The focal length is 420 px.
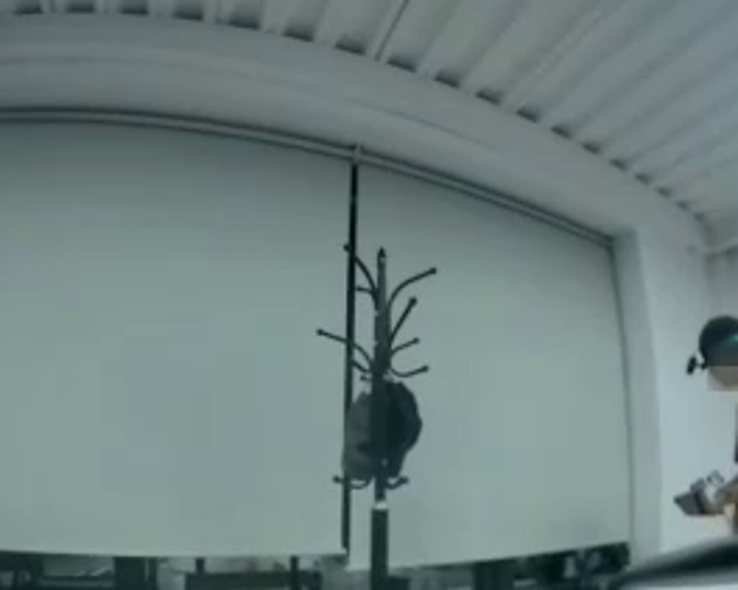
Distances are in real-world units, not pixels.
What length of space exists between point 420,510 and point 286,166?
158.4 cm

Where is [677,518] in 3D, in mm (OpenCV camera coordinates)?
(1739, 1102, 1791)

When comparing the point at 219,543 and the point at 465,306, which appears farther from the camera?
the point at 465,306

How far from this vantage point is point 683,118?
6.560 feet

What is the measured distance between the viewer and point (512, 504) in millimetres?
1673

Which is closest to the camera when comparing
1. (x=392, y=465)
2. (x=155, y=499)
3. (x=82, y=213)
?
(x=392, y=465)

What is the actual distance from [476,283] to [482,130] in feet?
2.459

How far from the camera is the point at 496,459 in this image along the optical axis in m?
1.725

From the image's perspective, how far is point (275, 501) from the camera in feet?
4.455

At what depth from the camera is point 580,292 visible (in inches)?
91.70

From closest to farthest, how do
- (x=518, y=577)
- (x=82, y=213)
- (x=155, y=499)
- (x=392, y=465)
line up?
1. (x=392, y=465)
2. (x=155, y=499)
3. (x=82, y=213)
4. (x=518, y=577)

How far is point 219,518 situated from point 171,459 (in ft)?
0.879

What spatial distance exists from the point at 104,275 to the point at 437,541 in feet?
5.483

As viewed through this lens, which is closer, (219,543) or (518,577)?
(219,543)

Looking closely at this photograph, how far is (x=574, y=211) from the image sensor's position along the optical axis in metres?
2.430

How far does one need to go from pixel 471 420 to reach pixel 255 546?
1041mm

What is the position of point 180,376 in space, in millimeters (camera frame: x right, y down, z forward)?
(-675, 261, 1421)

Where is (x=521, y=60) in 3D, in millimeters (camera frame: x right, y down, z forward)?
(686, -1129, 1942)

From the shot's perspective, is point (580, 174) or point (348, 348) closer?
point (348, 348)

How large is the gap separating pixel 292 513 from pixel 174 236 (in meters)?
1.157

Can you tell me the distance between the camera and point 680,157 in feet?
7.447

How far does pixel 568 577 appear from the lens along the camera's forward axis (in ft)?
6.195

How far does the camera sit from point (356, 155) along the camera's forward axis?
80.75 inches
